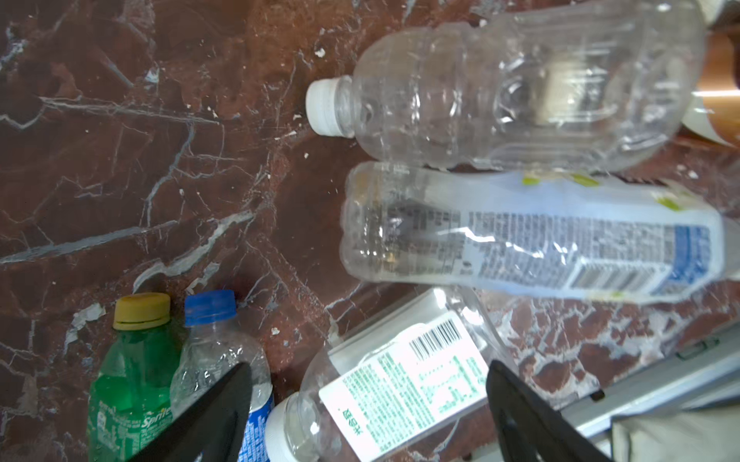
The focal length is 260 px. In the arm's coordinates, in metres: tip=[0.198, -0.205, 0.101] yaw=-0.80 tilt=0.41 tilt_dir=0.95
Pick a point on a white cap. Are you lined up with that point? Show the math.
White cap: pixel (322, 89)
Going straight down, the gripper lands at: (375, 295)
Gap right in the picture ≈ -0.029 m
Gap up in the picture ≈ 0.123 m
Picture right, in the arm's axes = (cos(yaw), sin(yaw)) = (cos(-0.80), sin(-0.80)) = (0.697, -0.717)
Picture up, in the arm's axes = (-sin(yaw), cos(yaw)) = (0.717, 0.697)
Move = gap right × picture right + gap up × picture up = -0.029 × (0.697, -0.717) + 0.123 × (0.717, 0.697) = (0.068, 0.107) m
Target = tip + move = (0.198, -0.205) + (0.068, 0.107) = (0.266, -0.098) m
Length of the move = √(0.068² + 0.107²) = 0.127 m
Lined up (within 0.02 m)? 0.127 ≥ 0.02, so no
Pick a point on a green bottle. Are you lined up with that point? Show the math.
Green bottle: pixel (129, 414)
Going straight down, the gripper lands at: (375, 295)
Gap right in the picture ≈ -0.157 m
Gap up in the picture ≈ -0.064 m
Picture right, in the arm's axes = (cos(yaw), sin(yaw)) = (cos(-0.80), sin(-0.80)) = (0.697, -0.717)
Picture up, in the arm's axes = (-sin(yaw), cos(yaw)) = (0.717, 0.697)
Move = gap right × picture right + gap up × picture up = -0.157 × (0.697, -0.717) + (-0.064) × (0.717, 0.697) = (-0.155, 0.068) m
Target = tip + move = (0.198, -0.205) + (-0.155, 0.068) = (0.043, -0.137) m
Length of the move = √((-0.155)² + 0.068²) = 0.169 m
Lined up (within 0.02 m)? 0.169 ≥ 0.02, so no
